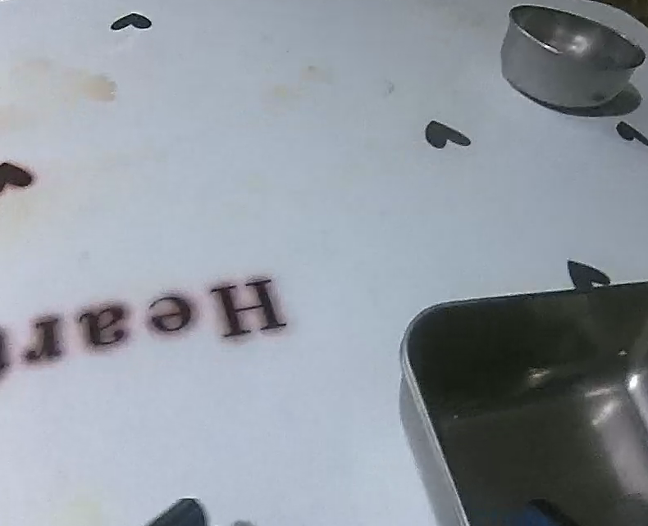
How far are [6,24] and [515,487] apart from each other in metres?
0.433

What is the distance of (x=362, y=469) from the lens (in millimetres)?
191

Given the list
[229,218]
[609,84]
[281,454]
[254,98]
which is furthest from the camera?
[609,84]

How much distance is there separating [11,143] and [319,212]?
0.165 metres

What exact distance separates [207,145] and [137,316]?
0.110 meters

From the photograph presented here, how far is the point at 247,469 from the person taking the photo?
186 millimetres

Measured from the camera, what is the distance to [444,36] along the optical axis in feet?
1.429

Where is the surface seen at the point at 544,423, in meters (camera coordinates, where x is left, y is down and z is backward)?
(-0.082, 0.058, -0.210)

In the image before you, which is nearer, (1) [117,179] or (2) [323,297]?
(2) [323,297]

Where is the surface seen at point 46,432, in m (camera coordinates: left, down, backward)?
(0.093, 0.053, -0.183)

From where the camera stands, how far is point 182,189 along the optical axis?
27.2 centimetres

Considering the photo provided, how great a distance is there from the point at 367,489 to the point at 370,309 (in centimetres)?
7.6

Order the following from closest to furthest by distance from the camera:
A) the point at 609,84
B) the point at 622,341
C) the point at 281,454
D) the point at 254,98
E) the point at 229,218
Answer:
the point at 281,454
the point at 622,341
the point at 229,218
the point at 254,98
the point at 609,84

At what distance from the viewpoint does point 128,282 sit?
0.759 ft

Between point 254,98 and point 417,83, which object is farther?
point 417,83

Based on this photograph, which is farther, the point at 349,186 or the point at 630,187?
the point at 630,187

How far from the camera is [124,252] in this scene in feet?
0.795

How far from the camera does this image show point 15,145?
284 millimetres

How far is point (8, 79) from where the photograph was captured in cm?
32.7

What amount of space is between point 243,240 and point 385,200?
0.073m

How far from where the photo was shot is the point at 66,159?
10.98 inches

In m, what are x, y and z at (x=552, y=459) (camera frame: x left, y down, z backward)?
(-0.082, 0.069, -0.201)

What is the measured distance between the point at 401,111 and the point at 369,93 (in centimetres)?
2.3
